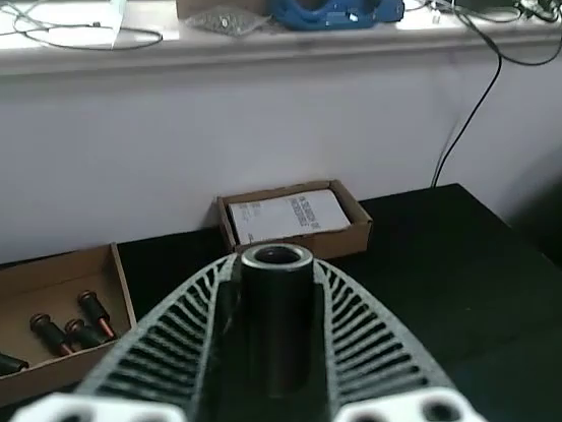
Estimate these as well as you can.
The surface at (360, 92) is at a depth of 23.5 in.
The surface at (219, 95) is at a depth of 22.0 in.
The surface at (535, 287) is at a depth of 22.1 in.
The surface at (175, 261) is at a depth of 23.7 in.
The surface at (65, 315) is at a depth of 20.6 in.
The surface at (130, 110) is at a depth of 21.3 in.
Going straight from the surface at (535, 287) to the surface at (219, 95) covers 17.6 in.
